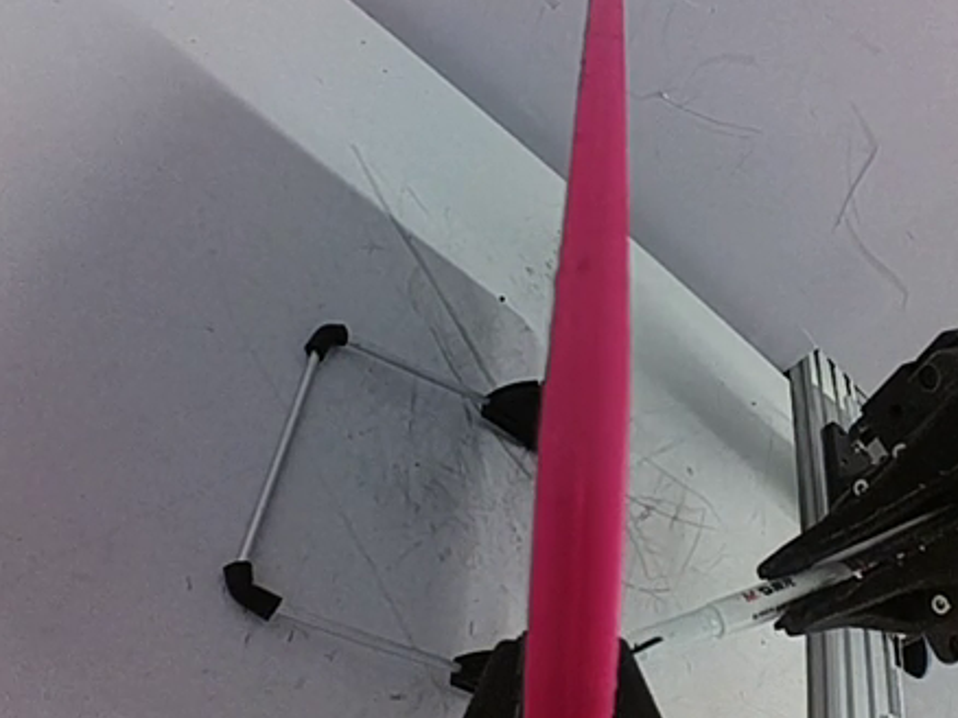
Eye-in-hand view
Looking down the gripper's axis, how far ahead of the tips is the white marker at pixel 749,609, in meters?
0.055 meters

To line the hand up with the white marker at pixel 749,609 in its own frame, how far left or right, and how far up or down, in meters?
0.044 meters right, 0.057 meters down

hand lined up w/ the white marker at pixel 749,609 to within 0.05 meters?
no

